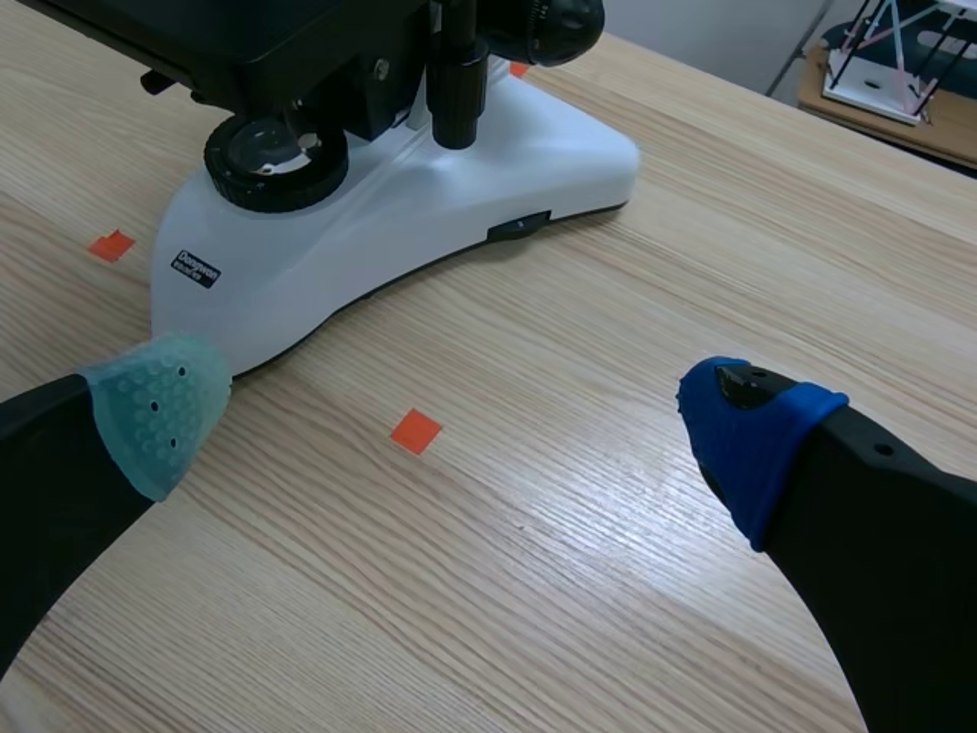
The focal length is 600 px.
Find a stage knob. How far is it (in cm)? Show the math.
Pixel: (457, 89)
Edge pixels: (426, 74), (487, 74)
Apparent size = 487 − 426 = 61 px
Actual size ≈ 2.7 cm
Distance from the camera = focal length × actual size ÷ apparent size = 600 × 2.7 ÷ 61 = 26.6 cm
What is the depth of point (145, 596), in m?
0.252
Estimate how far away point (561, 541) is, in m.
0.279
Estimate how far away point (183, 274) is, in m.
0.272
